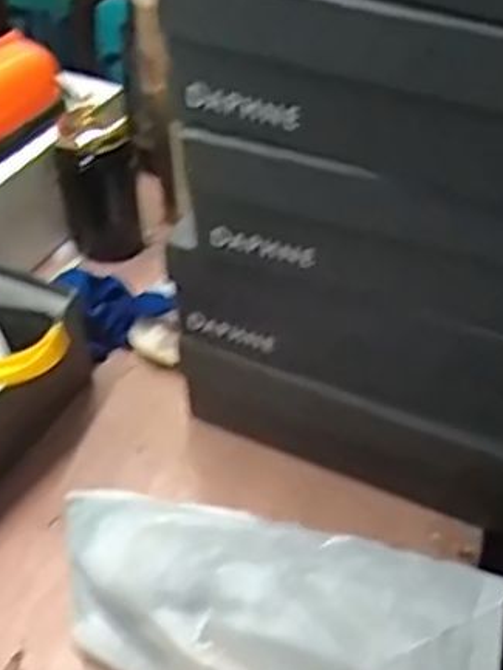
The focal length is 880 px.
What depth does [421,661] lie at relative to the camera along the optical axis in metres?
0.458

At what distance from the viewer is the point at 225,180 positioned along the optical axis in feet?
1.937

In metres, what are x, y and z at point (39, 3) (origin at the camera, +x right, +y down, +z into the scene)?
(-0.246, -0.381, 1.115)

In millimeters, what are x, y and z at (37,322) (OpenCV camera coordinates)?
(-180, -8, 766)

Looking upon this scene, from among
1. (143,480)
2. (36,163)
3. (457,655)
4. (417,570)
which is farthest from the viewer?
(36,163)

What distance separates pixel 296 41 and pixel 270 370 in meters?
0.261

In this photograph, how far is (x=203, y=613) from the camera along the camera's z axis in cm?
51.6

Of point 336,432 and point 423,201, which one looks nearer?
point 423,201

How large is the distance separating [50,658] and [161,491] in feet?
0.615

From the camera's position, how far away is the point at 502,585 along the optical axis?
49.1cm

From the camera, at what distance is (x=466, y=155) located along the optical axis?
50.5cm

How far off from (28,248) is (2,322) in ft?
0.628

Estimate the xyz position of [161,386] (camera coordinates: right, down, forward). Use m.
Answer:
(-0.080, 0.048, 0.804)

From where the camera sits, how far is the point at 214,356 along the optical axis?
71.3 cm

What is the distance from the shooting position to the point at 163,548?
56.0cm

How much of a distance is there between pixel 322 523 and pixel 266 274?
0.220 m

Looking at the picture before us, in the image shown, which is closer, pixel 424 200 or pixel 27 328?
pixel 424 200

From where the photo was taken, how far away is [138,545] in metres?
0.583

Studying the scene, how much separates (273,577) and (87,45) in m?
0.697

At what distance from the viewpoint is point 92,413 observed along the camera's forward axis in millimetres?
800

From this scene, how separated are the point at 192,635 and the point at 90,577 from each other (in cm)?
11.3

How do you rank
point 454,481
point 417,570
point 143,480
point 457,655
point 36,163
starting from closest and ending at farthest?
point 457,655 < point 417,570 < point 454,481 < point 143,480 < point 36,163

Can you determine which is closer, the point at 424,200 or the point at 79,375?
the point at 424,200
